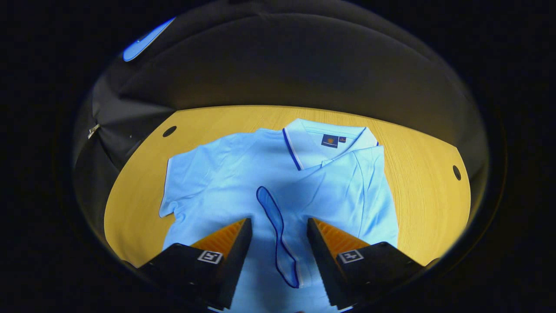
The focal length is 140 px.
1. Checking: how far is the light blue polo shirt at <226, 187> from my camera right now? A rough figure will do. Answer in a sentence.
The light blue polo shirt at <226, 187> has a depth from the camera of 0.17 m.
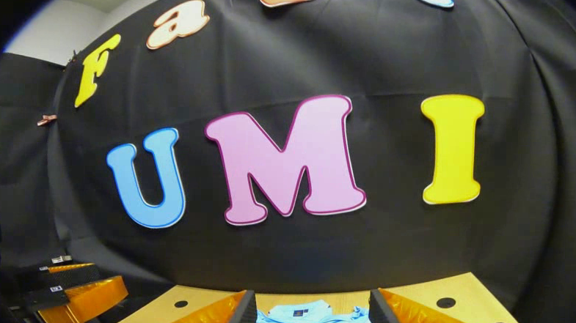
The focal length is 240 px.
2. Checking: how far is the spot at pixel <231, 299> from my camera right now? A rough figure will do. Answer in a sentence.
The spot at pixel <231, 299> has a depth from the camera of 0.11 m.
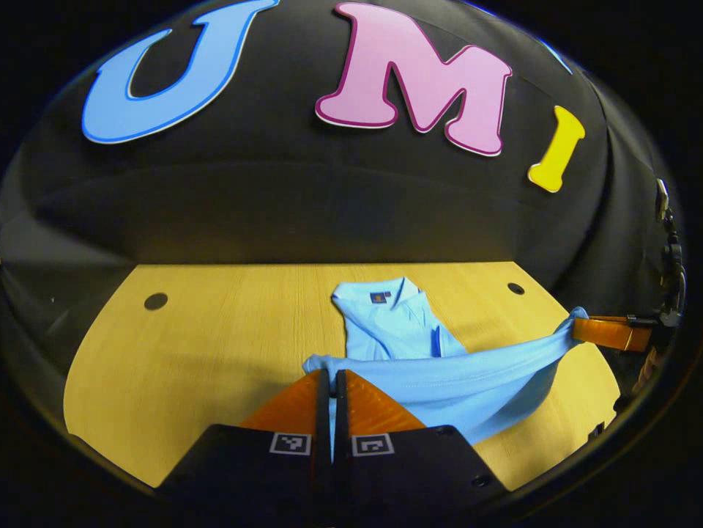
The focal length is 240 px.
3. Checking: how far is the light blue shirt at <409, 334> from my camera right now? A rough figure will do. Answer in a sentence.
The light blue shirt at <409, 334> has a depth from the camera of 0.35 m.
